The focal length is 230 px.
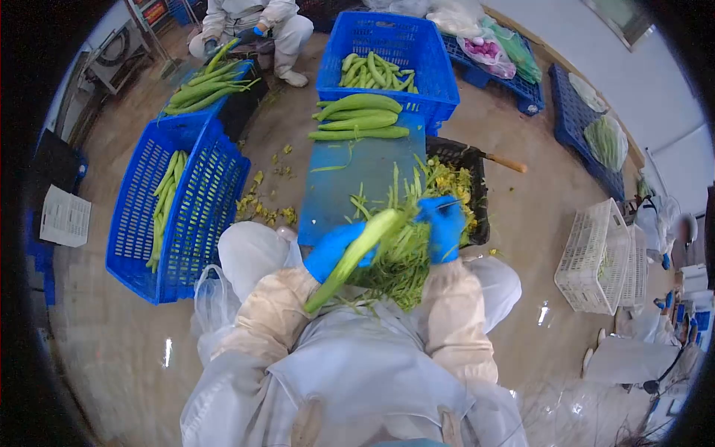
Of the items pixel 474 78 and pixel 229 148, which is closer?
pixel 229 148

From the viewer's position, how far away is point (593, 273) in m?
0.758

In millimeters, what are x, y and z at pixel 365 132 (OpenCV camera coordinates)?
(-26, -304, 611)

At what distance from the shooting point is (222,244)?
0.405 meters

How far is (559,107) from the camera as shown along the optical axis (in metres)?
1.070

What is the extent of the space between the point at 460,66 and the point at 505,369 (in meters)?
1.756

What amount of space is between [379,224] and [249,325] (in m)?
0.285

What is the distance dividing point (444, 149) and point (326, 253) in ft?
2.013

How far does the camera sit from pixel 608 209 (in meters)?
0.768

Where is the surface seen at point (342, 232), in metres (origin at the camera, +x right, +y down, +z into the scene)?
(-0.058, -0.010, 0.410)

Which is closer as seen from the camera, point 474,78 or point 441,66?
point 441,66

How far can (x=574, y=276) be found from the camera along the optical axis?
86.2cm

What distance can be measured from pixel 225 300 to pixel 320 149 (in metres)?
0.602

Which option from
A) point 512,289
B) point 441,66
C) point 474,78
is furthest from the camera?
point 474,78

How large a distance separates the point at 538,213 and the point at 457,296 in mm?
1011

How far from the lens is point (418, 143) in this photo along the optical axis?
2.201 feet

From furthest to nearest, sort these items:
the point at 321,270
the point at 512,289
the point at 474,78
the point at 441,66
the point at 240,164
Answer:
1. the point at 474,78
2. the point at 240,164
3. the point at 441,66
4. the point at 512,289
5. the point at 321,270

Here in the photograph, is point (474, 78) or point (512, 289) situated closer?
point (512, 289)

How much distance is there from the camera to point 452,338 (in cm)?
37.6

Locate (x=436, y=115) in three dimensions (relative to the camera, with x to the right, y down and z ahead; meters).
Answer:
(0.223, -0.445, 0.725)

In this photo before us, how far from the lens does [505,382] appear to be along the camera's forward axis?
0.919 meters

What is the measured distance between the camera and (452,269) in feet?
1.269

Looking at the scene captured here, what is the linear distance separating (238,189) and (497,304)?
1064 millimetres
